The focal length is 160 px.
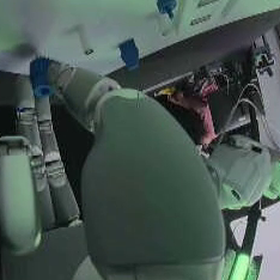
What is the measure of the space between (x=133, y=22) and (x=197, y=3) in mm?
60

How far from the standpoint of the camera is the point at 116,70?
0.27m

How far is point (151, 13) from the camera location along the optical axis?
135 mm

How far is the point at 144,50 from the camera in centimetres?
22.3

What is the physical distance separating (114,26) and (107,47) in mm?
36

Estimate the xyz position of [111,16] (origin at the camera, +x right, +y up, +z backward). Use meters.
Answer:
(-0.018, 0.079, -0.114)

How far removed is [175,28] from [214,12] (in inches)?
1.92

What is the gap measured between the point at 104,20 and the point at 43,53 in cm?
5.9

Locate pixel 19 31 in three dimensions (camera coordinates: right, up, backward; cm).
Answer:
(-7.5, 5.9, -7.6)

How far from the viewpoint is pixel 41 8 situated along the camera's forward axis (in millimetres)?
70

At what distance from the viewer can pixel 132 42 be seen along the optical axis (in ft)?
0.56

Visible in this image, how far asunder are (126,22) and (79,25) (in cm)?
4.5

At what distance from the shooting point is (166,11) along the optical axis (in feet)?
0.35

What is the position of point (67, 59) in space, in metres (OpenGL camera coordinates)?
(-0.072, 0.069, -0.148)

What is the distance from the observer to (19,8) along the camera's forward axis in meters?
0.06

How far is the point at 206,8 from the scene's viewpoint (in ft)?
0.46

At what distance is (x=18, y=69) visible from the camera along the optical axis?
114mm
